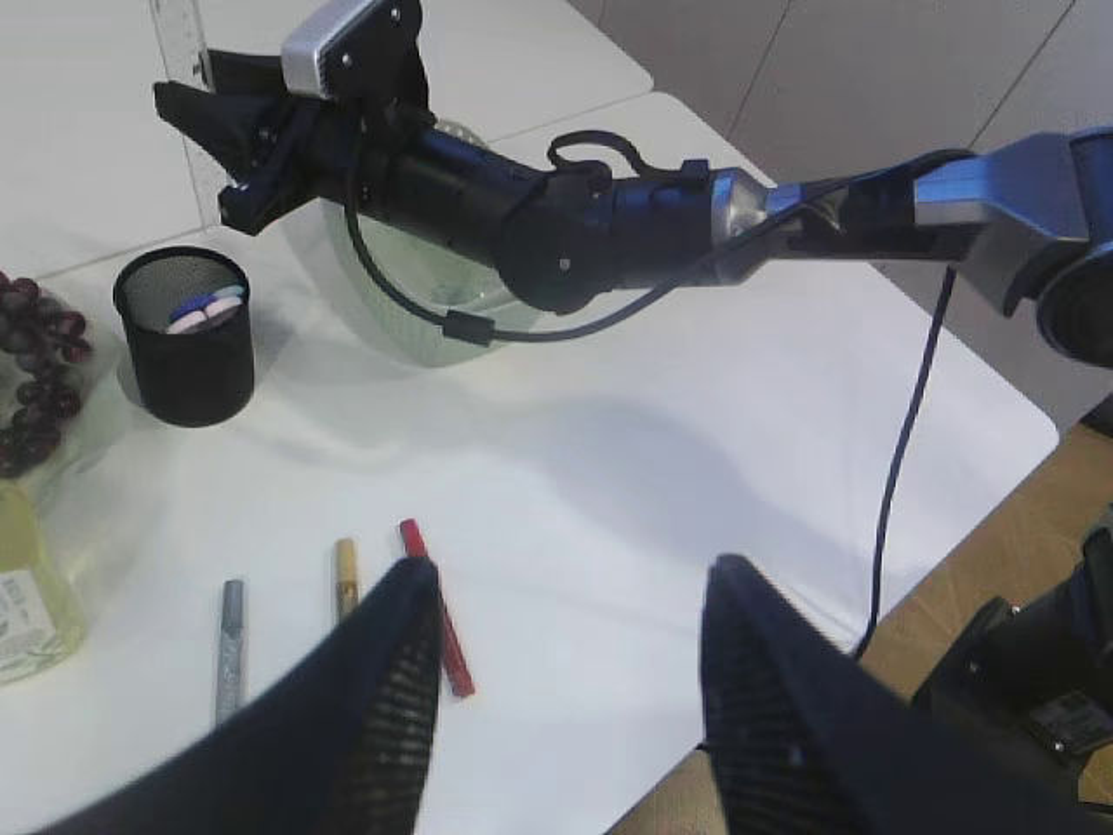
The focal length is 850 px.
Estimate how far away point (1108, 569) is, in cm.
55.3
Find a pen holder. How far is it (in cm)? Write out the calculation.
Pixel: (195, 374)
Edges: (169, 248), (217, 421)
Size in the image = sqrt((217 - 169)^2 + (421 - 248)^2) = 180 px
Physical size ≈ 12.6 cm
Depth = focal length * physical size / size in the image = 850 * 12.6 / 180 = 59.5 cm
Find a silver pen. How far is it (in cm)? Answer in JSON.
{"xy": [230, 656], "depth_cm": 53.1}
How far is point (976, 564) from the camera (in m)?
1.771
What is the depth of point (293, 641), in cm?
55.3
